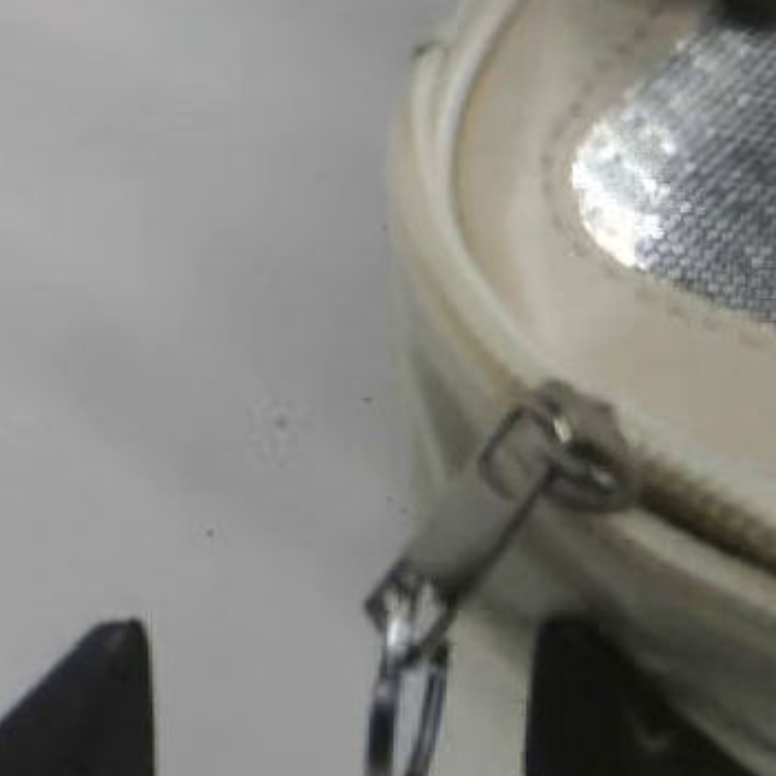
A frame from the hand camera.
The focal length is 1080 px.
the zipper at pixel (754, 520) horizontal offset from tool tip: 32 millimetres right
